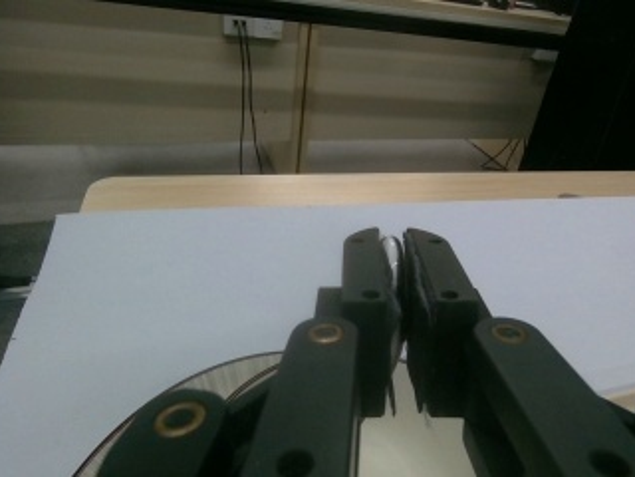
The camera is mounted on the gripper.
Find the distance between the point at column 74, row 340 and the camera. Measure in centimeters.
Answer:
25.4 cm
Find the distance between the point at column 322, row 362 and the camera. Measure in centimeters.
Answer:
6.5 cm
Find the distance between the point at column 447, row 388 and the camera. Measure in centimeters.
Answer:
8.0 cm
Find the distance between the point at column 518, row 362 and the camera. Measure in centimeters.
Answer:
6.2 cm
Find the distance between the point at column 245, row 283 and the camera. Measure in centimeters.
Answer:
30.4 cm
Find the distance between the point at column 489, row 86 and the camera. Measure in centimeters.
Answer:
154.2 cm
